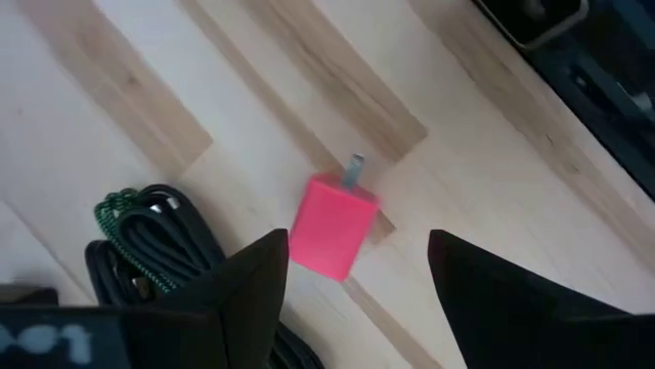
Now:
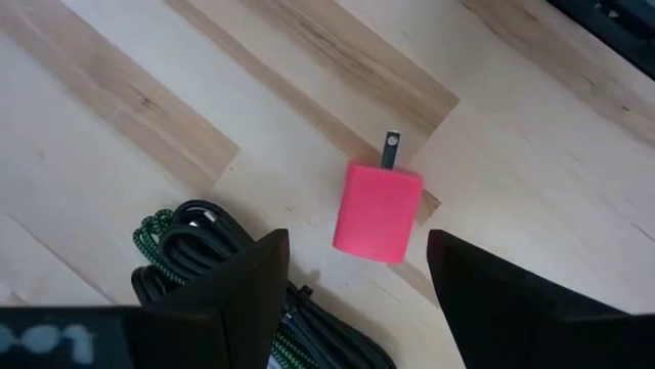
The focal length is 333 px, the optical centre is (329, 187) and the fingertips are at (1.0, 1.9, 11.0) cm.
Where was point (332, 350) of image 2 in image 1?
[274, 358]
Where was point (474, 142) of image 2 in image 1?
[435, 177]
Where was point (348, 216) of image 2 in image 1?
[303, 229]
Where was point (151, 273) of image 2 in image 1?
[106, 248]
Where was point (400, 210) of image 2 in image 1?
[352, 230]
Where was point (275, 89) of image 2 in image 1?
[258, 92]
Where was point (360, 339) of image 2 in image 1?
[303, 350]
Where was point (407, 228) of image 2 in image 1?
[357, 248]
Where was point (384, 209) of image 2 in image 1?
[336, 227]
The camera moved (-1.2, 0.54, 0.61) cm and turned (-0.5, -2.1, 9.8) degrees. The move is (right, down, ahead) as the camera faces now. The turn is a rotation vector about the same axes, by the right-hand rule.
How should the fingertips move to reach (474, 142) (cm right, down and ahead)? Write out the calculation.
In image 1: (435, 177)
Lens distortion: small
Without the rotation = (435, 177) rotated by (0.5, 2.1, -9.8) degrees = (445, 155)
Disparity in x = 445 - 474 = -29 px
Pixels from centre = 445 - 329 = 116 px
Depth = (focal length * move right - pixels from centre * move ahead) / disparity = (333 * (-1.2) - 116 * 0.61) / (-29) = (-399.6 - 70.76) / (-29) = -470.36 / (-29) = 16.2 cm
Right of the camera = (x - centre x) * depth / focal length = (474 - 329) * 16.2 / 333 = 7.1 cm
Down from the camera = (y - centre y) * depth / focal length = (142 - 187) * 16.2 / 333 = -2.2 cm
Offset = (right, down, depth) - fingertips = (7.1, -2.2, 16.2) - (1.0, 1.9, 11.0) = (6.1, -4.1, 5.2) cm
Would closing now pinch that exact spot? no
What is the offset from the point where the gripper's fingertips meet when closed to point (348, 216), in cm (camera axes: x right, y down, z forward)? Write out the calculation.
In image 1: (303, 229)
Lens distortion: small
Without the rotation = (303, 229) rotated by (0.5, 2.1, -9.8) degrees = (322, 229)
Disparity in x = 322 - 348 = -26 px
Pixels from centre = 322 - 329 = -7 px
Depth = (focal length * move right - pixels from centre * move ahead) / disparity = (333 * (-1.2) - (-7) * 0.61) / (-26) = (-399.6 - (-4.27)) / (-26) = -395.33 / (-26) = 15.2 cm
Right of the camera = (x - centre x) * depth / focal length = (348 - 329) * 15.2 / 333 = 0.9 cm
Down from the camera = (y - centre y) * depth / focal length = (216 - 187) * 15.2 / 333 = 1.3 cm
Offset = (right, down, depth) - fingertips = (0.9, 1.3, 15.2) - (1.0, 1.9, 11.0) = (-0.1, -0.6, 4.2) cm
Would closing now pinch that exact spot? no
